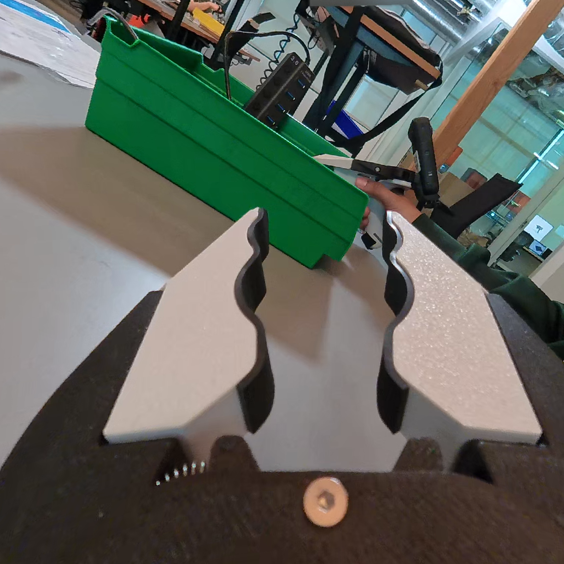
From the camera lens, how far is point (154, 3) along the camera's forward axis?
8.317 ft

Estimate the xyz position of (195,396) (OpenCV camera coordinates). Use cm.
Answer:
(-1.5, 2.0, 7.3)

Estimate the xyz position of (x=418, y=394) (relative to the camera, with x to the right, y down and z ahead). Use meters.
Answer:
(0.026, 0.020, 0.068)

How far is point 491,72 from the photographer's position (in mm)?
2325

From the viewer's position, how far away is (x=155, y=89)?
0.341 meters

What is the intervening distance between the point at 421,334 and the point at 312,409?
6.82 inches

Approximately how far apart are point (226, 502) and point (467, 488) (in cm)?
3.3

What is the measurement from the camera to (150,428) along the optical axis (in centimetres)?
6.9

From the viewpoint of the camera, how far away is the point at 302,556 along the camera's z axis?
49 mm

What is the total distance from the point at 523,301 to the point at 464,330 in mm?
457

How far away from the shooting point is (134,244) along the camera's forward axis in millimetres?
275

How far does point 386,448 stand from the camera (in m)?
0.244

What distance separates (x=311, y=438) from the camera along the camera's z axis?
0.220 m

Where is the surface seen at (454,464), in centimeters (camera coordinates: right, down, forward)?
(3.1, 3.2, 6.6)

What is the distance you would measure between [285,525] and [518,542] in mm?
29

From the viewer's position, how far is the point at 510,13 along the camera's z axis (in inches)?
125.86
